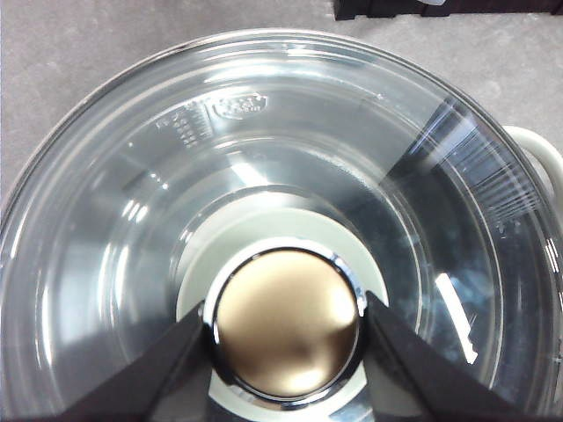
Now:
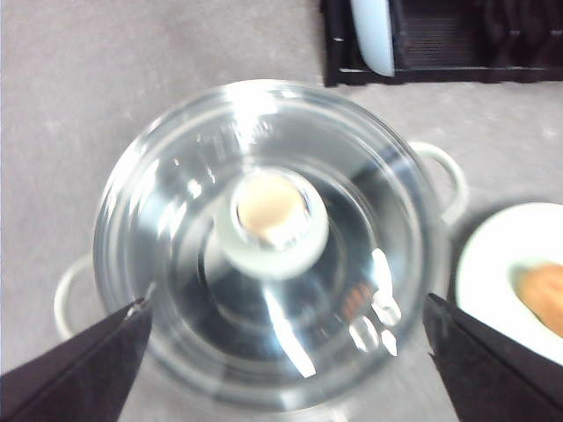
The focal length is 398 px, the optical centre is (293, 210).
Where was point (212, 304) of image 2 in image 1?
hidden
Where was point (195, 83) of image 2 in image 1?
[151, 16]
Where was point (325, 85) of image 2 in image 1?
[337, 17]
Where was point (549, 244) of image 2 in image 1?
out of view
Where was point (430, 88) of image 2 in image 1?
[482, 22]
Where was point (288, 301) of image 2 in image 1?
hidden
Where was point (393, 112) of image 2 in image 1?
[432, 59]
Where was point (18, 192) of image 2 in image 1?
out of view
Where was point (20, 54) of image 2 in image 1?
out of view
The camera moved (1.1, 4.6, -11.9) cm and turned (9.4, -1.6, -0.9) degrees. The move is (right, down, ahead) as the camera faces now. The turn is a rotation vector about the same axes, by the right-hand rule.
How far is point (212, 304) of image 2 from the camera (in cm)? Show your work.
Match in image 1: hidden, so can't triangulate
Depth: about 36.7 cm
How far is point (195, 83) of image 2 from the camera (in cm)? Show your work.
Match in image 1: (151, 16)
Lens distortion: small
Corrected for the turn = (151, 16) rotated by (-9.4, 1.6, 0.9) degrees = (174, 91)
Disparity in x = 174 - 195 = -21 px
Pixels from centre = 174 - 293 = -119 px
Depth = (focal length * move right - pixels from centre * move ahead) / disparity = (398 * 1.1 - (-119) * (-11.9)) / (-21) = (437.8 - 1416.1) / (-21) = -978.3 / (-21) = 46.6 cm
